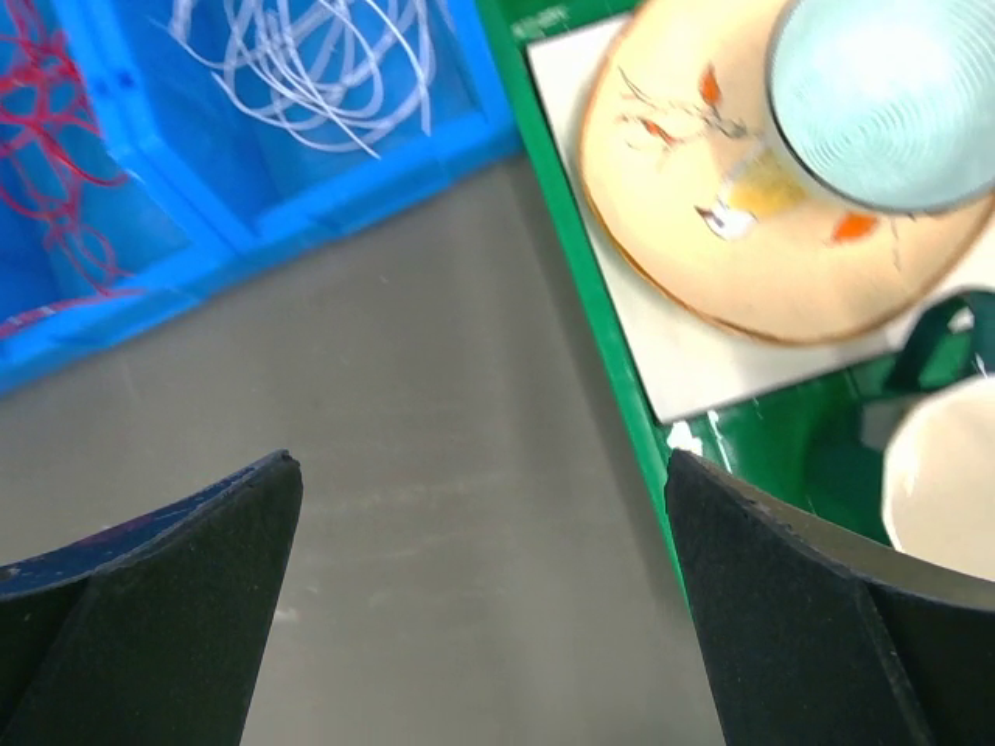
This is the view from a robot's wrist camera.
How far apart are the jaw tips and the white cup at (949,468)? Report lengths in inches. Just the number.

6.8

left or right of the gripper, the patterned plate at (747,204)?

right

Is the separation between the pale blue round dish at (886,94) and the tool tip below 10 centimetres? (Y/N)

N

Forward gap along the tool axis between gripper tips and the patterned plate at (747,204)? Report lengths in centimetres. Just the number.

18.3

